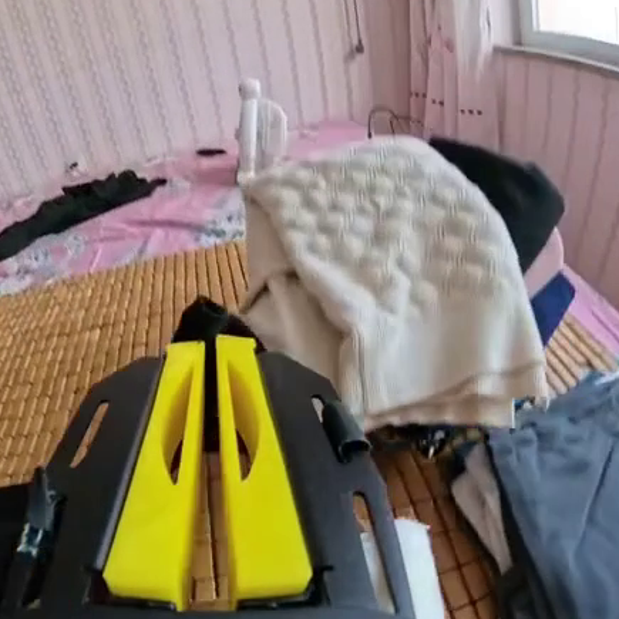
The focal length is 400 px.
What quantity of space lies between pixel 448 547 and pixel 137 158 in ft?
6.927

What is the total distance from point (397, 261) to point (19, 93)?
84.21 inches

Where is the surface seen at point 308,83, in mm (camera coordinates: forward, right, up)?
(1959, 44, 1190)

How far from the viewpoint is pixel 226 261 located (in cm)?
95.1

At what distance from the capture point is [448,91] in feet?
5.934

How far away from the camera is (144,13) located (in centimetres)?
150.9

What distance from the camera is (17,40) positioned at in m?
1.346

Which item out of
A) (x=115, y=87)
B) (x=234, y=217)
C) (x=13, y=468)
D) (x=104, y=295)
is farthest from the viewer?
(x=115, y=87)

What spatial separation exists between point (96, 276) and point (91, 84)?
52.47 inches

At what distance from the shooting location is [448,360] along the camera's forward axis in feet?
1.162

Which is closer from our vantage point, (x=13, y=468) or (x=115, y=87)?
(x=13, y=468)

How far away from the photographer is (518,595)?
0.318 m

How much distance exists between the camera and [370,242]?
1.341ft

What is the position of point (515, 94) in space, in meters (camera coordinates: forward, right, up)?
(1.608, 0.987, 0.963)

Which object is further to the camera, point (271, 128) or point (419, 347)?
point (271, 128)

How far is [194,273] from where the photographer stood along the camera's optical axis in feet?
2.991

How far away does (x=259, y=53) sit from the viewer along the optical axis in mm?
1798

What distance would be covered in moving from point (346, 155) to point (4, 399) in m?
0.731

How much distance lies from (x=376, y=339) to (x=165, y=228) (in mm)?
982

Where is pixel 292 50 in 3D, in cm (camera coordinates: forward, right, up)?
(183.6, -2.1, 132.2)

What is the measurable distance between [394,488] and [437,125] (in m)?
2.047

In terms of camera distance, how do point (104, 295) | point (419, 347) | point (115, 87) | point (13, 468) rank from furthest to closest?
point (115, 87)
point (104, 295)
point (13, 468)
point (419, 347)

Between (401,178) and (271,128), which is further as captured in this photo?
(271,128)
